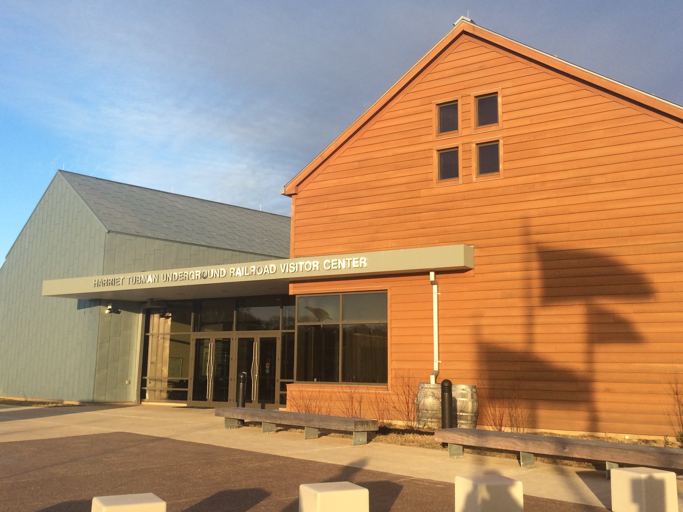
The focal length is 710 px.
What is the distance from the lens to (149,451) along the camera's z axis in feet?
40.9

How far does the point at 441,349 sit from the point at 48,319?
18032mm

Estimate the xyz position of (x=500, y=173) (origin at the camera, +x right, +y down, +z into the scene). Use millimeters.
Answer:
(3568, -1846, 15862)

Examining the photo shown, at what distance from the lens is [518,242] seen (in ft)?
50.2

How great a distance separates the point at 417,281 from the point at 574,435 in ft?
15.4

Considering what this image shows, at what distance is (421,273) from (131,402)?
14.0 metres

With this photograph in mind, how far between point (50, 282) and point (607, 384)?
741 inches

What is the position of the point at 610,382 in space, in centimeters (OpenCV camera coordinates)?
(525, 247, 1396)

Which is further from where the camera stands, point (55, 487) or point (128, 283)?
point (128, 283)

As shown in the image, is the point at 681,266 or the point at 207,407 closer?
the point at 681,266

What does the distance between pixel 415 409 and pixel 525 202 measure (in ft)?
16.9

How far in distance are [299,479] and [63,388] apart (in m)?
19.2

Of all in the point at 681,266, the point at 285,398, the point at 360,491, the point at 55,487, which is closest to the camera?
the point at 360,491

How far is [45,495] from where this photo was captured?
28.2ft

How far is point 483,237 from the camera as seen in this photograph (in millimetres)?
15813

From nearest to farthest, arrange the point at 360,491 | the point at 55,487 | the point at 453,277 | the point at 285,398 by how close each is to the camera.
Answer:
the point at 360,491
the point at 55,487
the point at 453,277
the point at 285,398

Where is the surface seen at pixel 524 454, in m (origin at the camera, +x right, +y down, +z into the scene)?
(2.79, 3.03, 10.94)

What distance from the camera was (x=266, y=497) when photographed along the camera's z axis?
860 cm

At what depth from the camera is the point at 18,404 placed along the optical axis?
2546cm

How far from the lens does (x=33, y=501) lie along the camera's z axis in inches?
325

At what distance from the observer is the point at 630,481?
25.4 ft

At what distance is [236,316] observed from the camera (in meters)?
23.0

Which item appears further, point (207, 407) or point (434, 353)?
point (207, 407)
